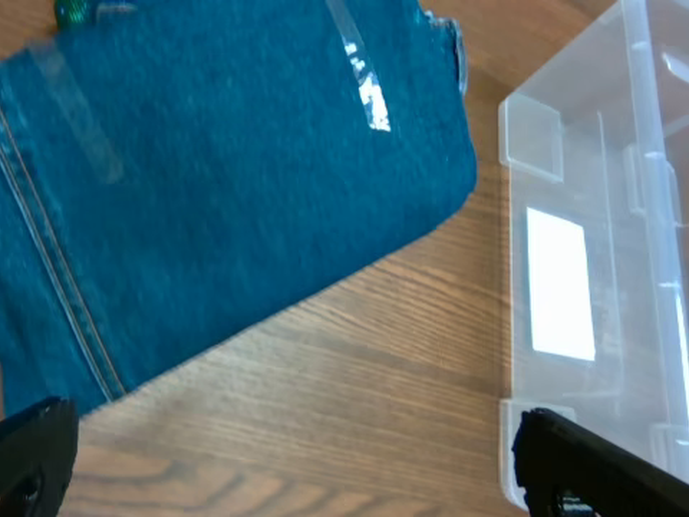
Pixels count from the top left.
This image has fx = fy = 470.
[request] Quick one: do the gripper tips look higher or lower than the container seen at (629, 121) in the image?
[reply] In the image, the gripper tips appear lower than the container seen at (629, 121).
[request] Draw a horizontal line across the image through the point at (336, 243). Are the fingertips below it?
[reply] Yes.
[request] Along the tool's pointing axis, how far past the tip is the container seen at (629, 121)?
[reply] 228 mm in the pointing direction.
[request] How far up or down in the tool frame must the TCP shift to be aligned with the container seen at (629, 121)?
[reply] You'd move 23 mm up.
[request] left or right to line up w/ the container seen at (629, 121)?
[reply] For the container seen at (629, 121), it's right.
